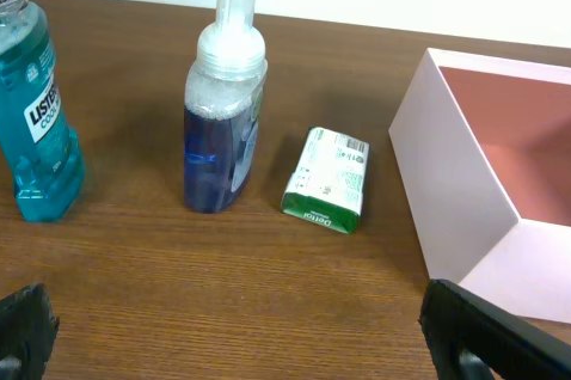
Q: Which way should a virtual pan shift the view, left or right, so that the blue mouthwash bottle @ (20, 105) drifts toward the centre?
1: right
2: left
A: 2
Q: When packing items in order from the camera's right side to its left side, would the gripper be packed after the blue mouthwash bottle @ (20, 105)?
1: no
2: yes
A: 1
